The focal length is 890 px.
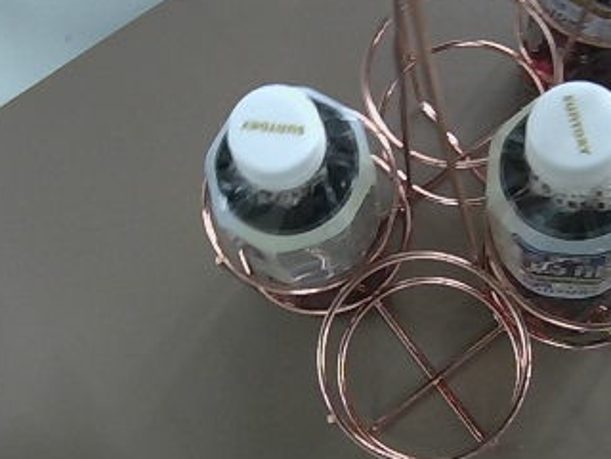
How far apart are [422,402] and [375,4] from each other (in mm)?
230

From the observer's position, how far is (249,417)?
0.47m

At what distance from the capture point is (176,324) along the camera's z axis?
49.2 cm

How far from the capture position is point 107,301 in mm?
501

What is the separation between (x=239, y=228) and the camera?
1.225 ft

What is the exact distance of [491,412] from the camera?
1.484 feet

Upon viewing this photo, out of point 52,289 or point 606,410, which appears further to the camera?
point 52,289

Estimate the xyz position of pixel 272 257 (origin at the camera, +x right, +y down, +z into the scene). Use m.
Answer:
(-0.015, 0.012, 0.395)

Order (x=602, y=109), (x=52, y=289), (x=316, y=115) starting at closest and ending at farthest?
(x=602, y=109) < (x=316, y=115) < (x=52, y=289)

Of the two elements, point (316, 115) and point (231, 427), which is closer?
point (316, 115)

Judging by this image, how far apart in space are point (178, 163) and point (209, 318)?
3.61 inches

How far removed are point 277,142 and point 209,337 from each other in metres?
0.17

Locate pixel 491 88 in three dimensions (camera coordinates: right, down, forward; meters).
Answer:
(0.105, -0.079, 0.495)

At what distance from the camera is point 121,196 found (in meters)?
0.52

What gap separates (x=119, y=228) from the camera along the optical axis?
20.09 inches

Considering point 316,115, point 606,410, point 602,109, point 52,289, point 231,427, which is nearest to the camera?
point 602,109

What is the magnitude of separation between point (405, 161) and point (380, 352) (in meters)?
0.10

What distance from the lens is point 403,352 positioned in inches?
18.41

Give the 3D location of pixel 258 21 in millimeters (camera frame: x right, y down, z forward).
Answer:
(-27, -122, 528)

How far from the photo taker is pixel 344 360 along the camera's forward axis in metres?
0.47

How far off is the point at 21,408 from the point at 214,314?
0.12 meters

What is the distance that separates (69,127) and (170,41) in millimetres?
78
